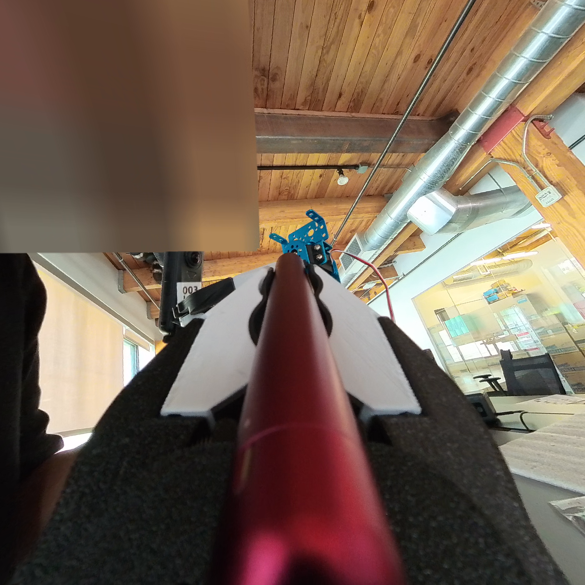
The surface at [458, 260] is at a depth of 4.35 meters.
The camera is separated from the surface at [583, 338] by 3.07 meters.
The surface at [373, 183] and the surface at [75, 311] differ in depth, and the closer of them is the surface at [75, 311].
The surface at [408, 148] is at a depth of 2.41 meters.
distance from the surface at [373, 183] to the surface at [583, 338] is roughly 3.26 meters
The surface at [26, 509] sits 0.21 meters from the camera.
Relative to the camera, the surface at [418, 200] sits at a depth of 2.70 meters.
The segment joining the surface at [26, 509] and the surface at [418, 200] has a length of 3.20 meters.
